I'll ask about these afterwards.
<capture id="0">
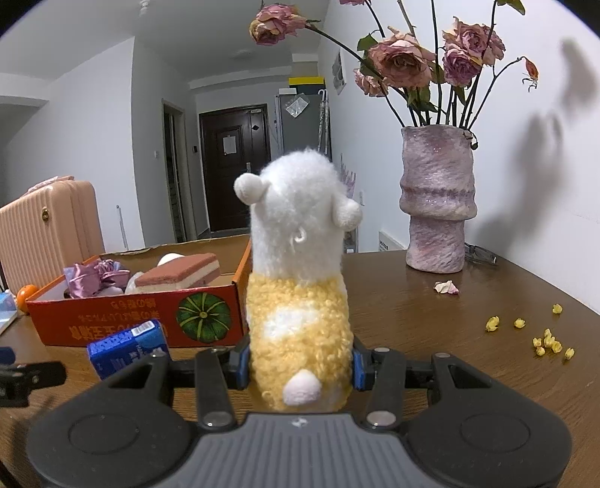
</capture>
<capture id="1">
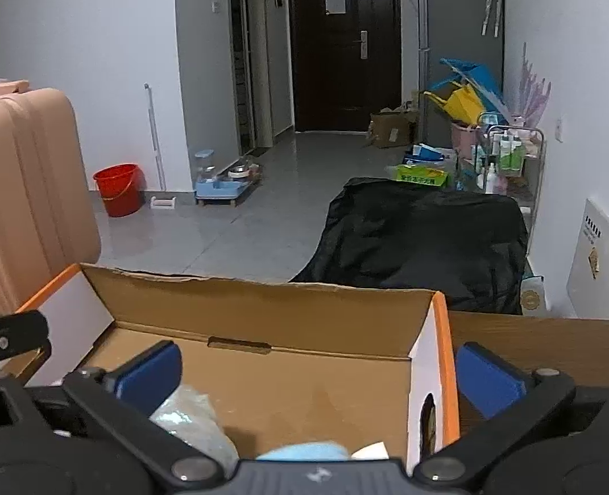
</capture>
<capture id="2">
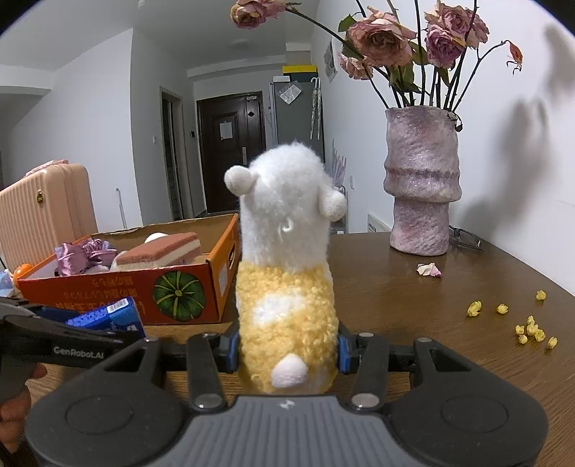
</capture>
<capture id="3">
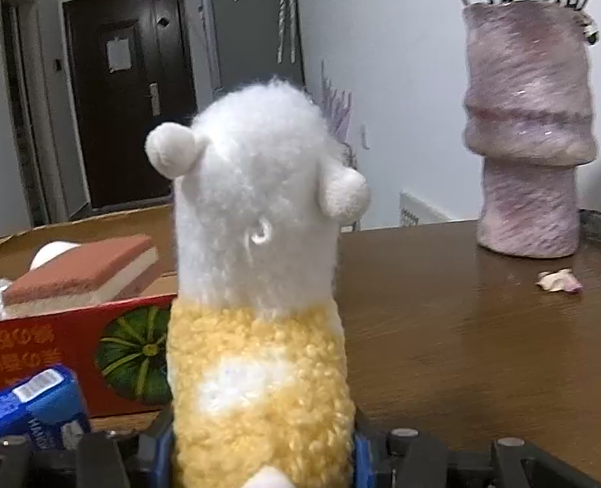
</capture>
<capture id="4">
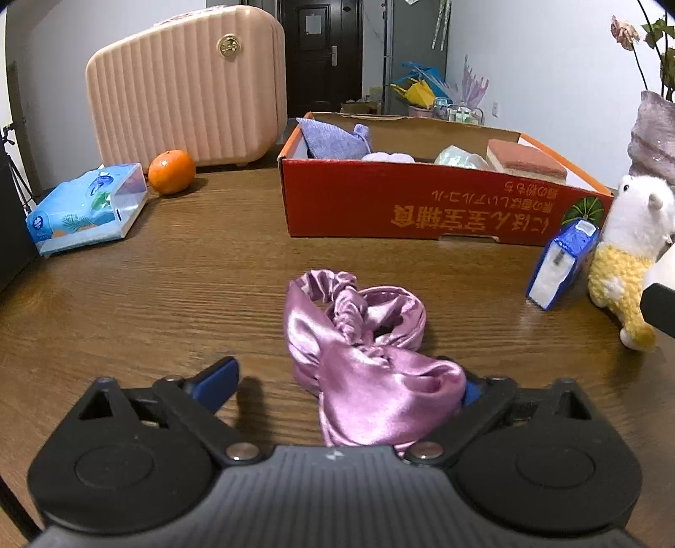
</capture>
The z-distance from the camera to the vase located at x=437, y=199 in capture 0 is 37.5 centimetres.
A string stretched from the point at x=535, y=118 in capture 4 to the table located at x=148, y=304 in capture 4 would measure 151.8 centimetres.
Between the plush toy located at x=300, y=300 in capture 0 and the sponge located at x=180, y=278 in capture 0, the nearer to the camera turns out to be the plush toy.
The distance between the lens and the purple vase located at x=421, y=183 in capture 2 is 35.1 centimetres.
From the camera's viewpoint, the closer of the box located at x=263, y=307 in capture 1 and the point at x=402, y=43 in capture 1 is the box located at x=263, y=307 in capture 1.
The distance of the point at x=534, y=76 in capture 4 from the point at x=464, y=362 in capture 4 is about 150.2 centimetres.
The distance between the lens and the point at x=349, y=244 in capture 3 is 51.0 centimetres.
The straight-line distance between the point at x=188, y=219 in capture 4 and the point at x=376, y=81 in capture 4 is 459.1 centimetres.
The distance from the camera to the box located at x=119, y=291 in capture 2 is 24.7 centimetres.
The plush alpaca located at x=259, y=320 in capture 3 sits 11.7 centimetres from the camera.
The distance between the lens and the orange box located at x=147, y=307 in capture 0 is 25.6 centimetres.
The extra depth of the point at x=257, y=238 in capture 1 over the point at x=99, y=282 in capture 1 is 196.5 centimetres.
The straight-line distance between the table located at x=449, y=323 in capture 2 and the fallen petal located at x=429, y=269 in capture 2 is 11.4 centimetres.
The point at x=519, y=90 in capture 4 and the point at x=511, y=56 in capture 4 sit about 24.1 centimetres from each other.
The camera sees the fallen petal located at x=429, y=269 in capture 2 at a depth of 33.1 centimetres.
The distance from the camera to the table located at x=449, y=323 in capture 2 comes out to 23.4 centimetres.
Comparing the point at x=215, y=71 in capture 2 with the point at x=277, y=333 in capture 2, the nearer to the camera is the point at x=277, y=333 in capture 2.
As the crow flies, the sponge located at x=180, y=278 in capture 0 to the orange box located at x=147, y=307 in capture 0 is 4.8 centimetres.
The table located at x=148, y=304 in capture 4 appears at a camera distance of 20.3 centimetres.
